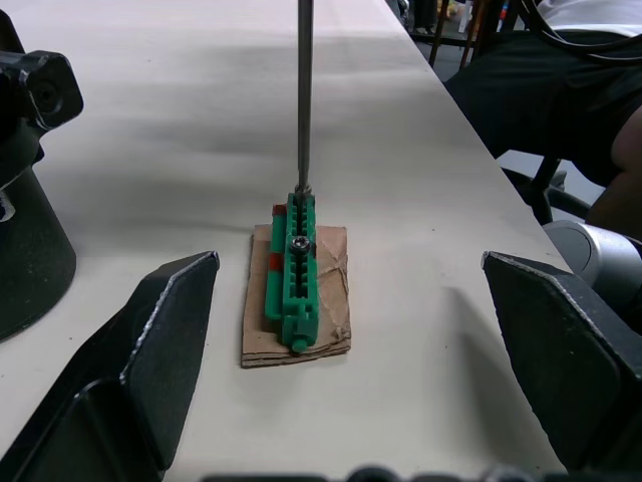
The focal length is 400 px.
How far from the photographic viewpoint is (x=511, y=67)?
2.711ft

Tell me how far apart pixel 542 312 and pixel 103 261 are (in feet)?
0.397

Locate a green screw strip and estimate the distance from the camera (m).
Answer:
[295,272], 0.100 m

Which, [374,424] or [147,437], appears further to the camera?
[374,424]

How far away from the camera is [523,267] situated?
0.083 m

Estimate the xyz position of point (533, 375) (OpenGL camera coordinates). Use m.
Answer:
(0.042, -0.028, -0.077)

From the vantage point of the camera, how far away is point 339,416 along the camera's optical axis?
0.090 metres

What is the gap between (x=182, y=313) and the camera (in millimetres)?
77

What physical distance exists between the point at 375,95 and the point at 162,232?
0.153 metres

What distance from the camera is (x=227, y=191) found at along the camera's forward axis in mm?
153

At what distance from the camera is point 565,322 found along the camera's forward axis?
2.71 inches

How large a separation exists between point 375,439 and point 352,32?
1.058 feet

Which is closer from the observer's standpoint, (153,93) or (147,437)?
(147,437)

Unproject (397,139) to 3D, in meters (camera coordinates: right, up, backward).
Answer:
(0.037, 0.046, -0.192)

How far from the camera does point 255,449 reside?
3.33 inches

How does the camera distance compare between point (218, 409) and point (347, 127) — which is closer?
point (218, 409)

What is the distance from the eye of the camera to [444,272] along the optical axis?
123 millimetres
